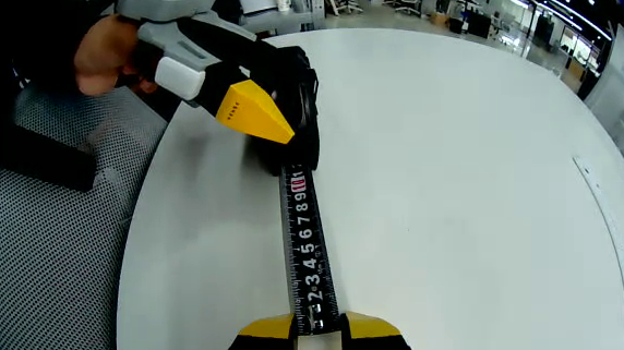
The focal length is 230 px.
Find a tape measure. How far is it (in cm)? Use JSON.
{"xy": [312, 294], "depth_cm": 12.1}
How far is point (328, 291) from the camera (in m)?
0.122
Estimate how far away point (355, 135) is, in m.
0.203
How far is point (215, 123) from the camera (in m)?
0.237
